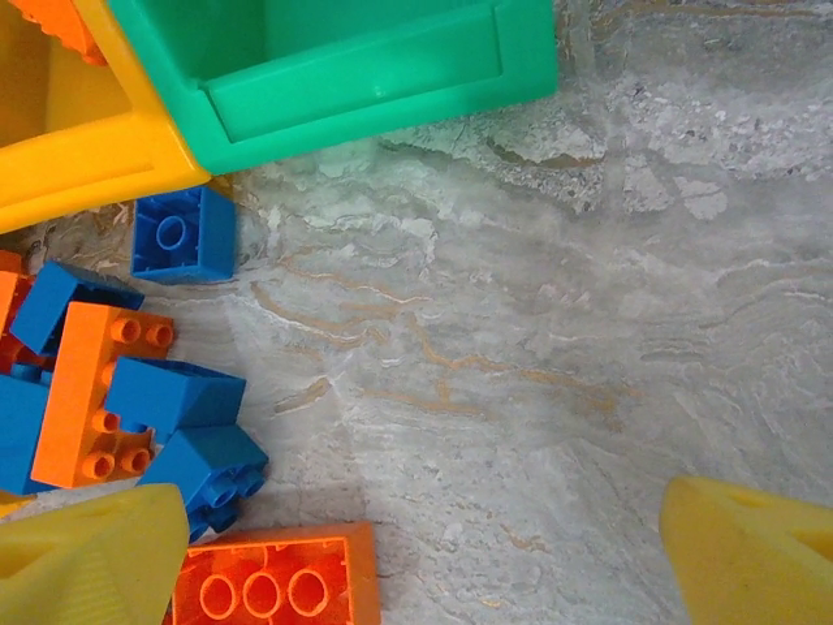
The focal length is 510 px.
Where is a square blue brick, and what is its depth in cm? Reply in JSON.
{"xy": [182, 233], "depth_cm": 18.6}
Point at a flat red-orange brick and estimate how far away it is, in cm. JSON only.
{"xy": [280, 580], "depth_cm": 15.5}
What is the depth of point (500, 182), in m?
0.176
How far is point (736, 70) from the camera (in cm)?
16.0
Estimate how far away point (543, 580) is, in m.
0.152
